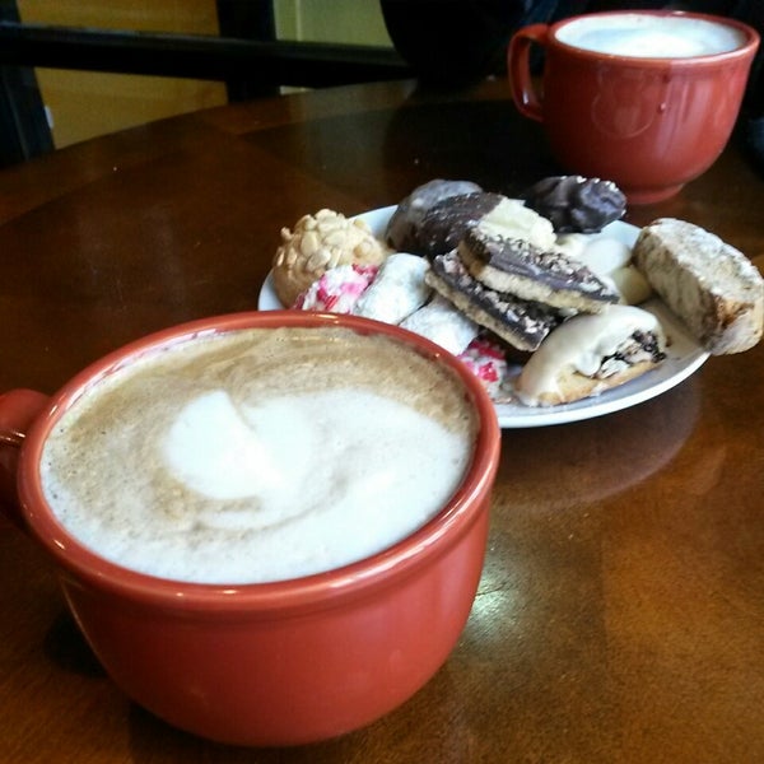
Operator: Report the longest visible dimension of the round chocolate cookie located at (577,203). Report lengths in inches.
Robot: approximately 2 in
Operator: Measure longest side of the assorted cookie located at (321,251). Report lengths in inches.
Robot: approximately 2 in
Operator: Looking at the picture, what's the actual width of the large red mug located at (636,94) (inches)?
Robot: approximately 4 in
